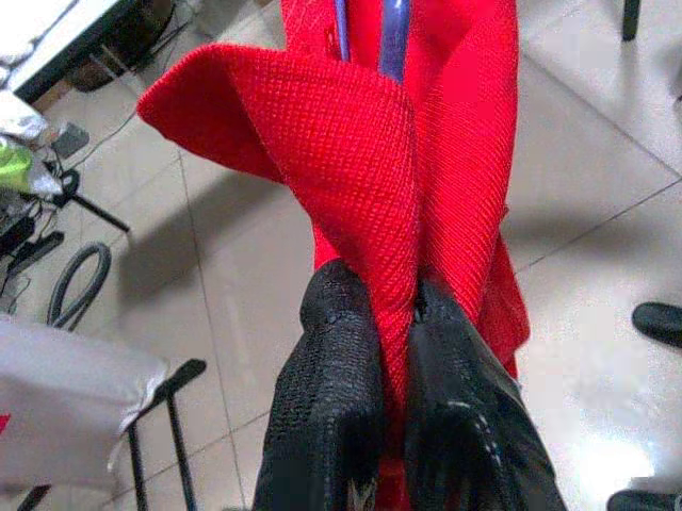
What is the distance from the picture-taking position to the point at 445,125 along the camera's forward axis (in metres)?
0.105

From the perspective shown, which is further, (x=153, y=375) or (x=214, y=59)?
(x=153, y=375)

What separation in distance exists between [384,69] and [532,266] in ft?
2.960

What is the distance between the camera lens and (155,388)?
1139 millimetres

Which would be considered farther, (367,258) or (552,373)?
(552,373)

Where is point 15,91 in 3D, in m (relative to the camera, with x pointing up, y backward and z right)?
(0.241, -0.619, -0.473)

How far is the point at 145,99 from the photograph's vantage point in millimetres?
73

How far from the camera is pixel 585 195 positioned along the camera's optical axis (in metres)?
0.906

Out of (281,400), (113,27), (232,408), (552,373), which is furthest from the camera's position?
(232,408)

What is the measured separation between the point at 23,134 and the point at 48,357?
50.6 cm

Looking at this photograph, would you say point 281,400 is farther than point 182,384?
No

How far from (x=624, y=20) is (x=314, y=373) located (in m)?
1.288

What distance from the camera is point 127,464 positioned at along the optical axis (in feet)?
3.530

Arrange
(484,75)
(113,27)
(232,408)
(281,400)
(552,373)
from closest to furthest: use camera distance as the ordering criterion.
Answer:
(281,400) → (484,75) → (113,27) → (552,373) → (232,408)

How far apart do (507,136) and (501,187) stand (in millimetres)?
14

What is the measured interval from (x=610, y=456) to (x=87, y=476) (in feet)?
3.507

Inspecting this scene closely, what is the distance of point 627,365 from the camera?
75.1cm

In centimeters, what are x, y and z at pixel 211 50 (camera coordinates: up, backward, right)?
(3.1, -6.4, -2.0)

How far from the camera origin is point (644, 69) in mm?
978

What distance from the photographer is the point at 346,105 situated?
64 mm

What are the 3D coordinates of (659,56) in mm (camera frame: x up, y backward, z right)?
(461, -976, 732)

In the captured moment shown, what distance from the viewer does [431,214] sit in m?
0.097

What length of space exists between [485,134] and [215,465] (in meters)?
1.094
